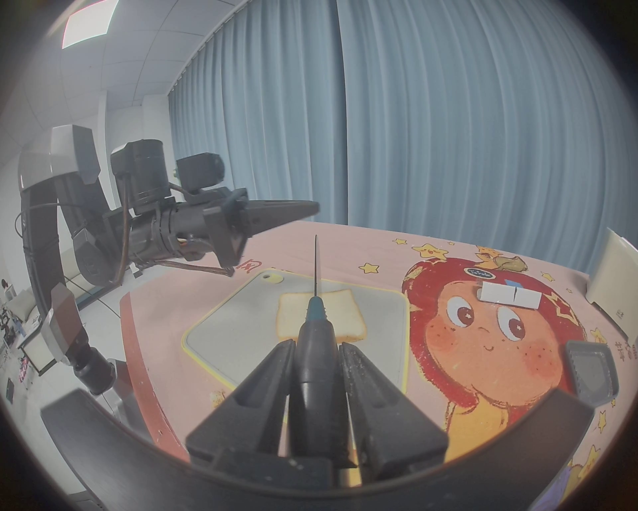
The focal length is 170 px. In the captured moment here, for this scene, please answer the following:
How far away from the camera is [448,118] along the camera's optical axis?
1.835 feet

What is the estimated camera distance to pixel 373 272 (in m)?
0.296

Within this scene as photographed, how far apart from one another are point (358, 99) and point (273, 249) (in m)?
0.916

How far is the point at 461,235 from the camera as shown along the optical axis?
2.426 ft

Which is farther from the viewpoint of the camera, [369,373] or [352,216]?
[352,216]

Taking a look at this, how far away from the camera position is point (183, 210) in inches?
5.41

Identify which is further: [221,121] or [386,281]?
[221,121]

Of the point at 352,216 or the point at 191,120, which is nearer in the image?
the point at 352,216

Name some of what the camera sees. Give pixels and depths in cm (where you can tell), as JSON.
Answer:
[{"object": "knife", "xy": [314, 310], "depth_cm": 9.8}, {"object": "dark grey tray", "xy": [591, 373]}, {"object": "pale cutting board", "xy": [233, 327], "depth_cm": 19.9}]

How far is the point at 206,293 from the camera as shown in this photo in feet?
0.876

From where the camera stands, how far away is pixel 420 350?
15.3cm

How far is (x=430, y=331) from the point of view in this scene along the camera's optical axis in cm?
17.2

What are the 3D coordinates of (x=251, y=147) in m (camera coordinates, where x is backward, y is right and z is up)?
(-1.234, -0.562, 0.898)

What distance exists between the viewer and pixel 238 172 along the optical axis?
1.430 meters

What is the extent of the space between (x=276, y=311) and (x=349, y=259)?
0.593ft

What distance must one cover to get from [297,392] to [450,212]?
3.305 feet

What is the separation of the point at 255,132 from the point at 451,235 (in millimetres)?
1550

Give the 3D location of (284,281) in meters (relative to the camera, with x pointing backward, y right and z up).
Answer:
(-0.284, -0.058, -0.044)
